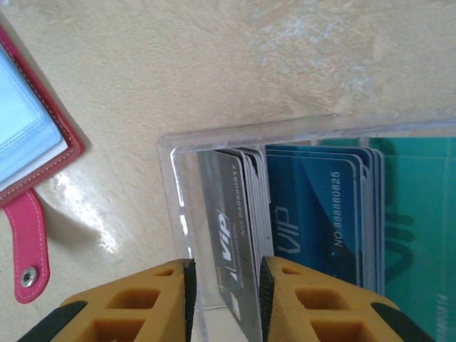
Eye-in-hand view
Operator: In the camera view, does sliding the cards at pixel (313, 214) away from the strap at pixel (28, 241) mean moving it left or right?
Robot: right
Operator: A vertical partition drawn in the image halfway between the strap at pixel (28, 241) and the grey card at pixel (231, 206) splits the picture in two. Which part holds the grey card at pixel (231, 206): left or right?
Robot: right
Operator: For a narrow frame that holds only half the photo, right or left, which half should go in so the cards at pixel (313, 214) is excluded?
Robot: left
